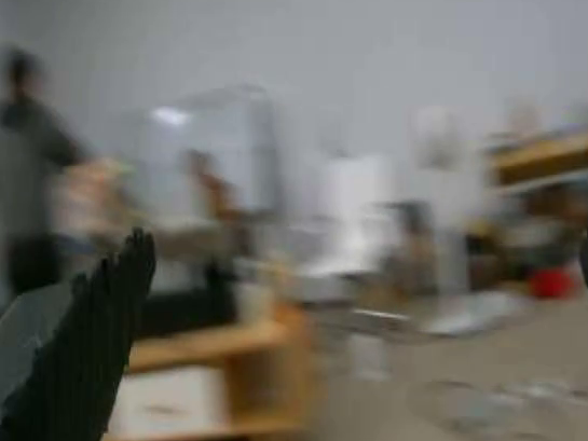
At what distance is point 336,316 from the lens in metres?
4.09

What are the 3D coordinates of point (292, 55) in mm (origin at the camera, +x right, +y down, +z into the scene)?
(11, -1113, 4800)

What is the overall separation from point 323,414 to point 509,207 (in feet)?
7.71

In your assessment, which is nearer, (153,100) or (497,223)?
(497,223)

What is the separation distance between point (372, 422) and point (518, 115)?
223.2 cm

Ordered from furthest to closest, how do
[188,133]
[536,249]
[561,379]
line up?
[188,133] > [536,249] > [561,379]

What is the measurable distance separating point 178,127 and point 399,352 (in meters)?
3.05

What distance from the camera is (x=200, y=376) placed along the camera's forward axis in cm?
190.0

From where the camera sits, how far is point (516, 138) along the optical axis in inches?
139.61

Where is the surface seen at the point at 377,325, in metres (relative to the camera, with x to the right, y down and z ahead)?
(0.573, 0.530, 3.500)

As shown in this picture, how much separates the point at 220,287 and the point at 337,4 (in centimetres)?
308.0

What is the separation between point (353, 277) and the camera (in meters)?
3.10

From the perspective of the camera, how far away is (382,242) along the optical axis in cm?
315.0

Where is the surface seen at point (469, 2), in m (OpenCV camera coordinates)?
(1.483, -1.366, 4.352)

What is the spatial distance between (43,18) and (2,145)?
120.56 inches

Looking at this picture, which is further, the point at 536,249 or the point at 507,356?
the point at 536,249

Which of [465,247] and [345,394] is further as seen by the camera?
[465,247]

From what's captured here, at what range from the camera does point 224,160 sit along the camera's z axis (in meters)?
4.96

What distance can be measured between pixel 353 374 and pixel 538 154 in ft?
5.97

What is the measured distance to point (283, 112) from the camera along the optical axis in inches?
191.09

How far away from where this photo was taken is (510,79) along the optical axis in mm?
4253

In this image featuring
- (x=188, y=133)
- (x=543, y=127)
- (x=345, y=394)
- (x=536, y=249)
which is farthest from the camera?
(x=188, y=133)

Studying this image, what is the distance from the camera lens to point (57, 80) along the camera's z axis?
215.81 inches
